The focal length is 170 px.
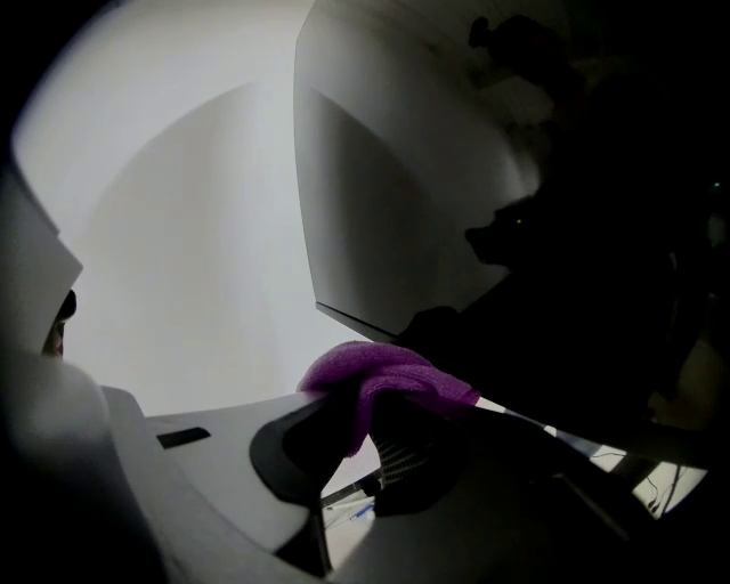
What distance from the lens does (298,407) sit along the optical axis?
0.204 feet

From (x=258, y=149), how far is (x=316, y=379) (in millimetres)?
495

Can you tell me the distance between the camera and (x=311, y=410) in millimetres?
63

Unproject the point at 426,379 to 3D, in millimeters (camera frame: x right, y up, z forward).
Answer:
(34, -49, 90)

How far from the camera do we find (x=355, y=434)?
3.53 inches

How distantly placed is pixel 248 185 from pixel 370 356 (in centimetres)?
43.9

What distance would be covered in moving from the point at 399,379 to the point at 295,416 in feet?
0.190

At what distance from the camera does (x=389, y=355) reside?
0.099 m

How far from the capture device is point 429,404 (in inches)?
2.68

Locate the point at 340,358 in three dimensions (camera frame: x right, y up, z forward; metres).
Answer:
(-0.016, -0.040, 0.100)

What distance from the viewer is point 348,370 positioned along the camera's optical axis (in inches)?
3.85

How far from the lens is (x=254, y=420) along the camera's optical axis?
0.161 feet

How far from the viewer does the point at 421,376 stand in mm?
90

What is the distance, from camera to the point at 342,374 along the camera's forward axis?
3.82 inches

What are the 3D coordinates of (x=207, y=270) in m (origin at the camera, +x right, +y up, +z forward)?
(-0.338, 0.047, 0.287)

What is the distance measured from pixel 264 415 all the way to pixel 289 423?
0.038 ft
